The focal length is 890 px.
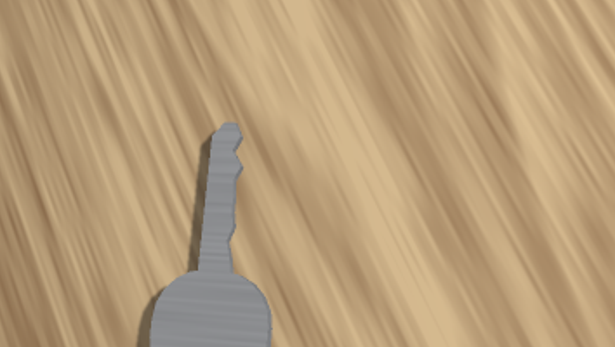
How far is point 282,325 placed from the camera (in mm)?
180

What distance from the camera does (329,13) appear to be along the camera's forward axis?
7.59 inches

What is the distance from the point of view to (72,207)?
19.7cm

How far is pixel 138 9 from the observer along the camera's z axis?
0.205 metres
